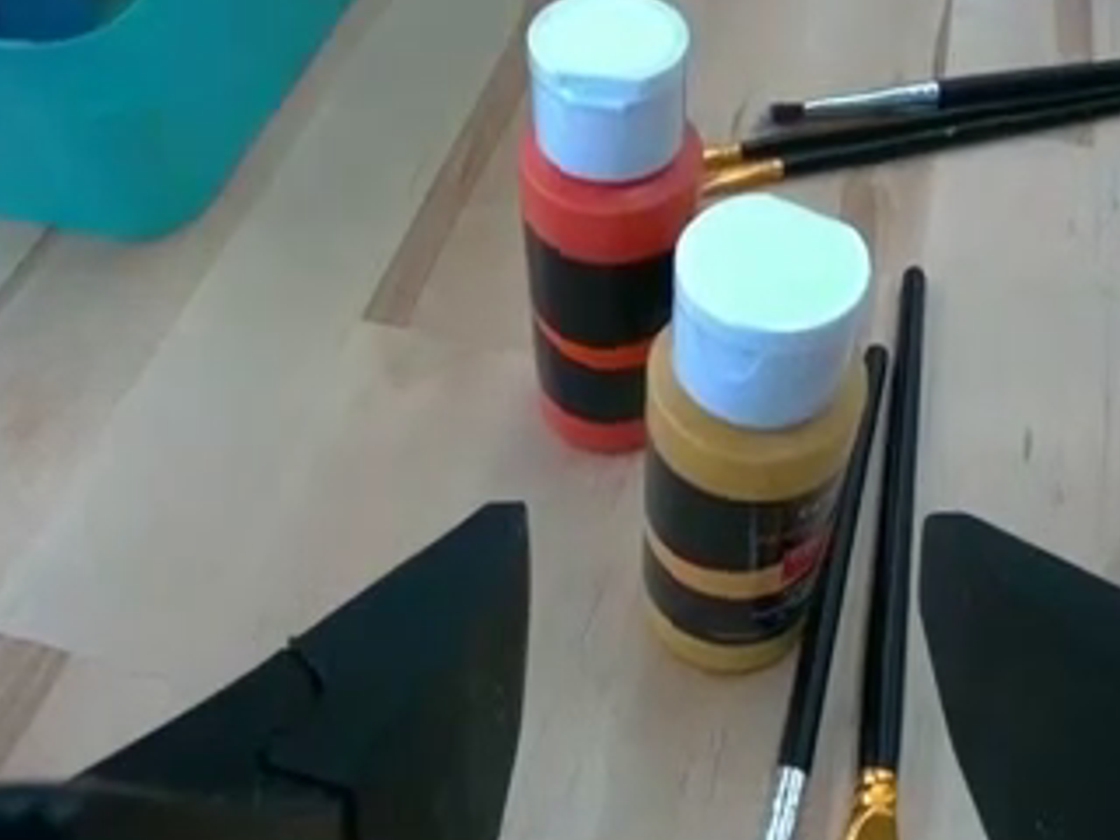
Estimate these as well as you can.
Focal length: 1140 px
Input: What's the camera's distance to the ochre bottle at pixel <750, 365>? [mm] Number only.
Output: 159
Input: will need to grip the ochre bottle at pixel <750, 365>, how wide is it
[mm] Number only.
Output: 32
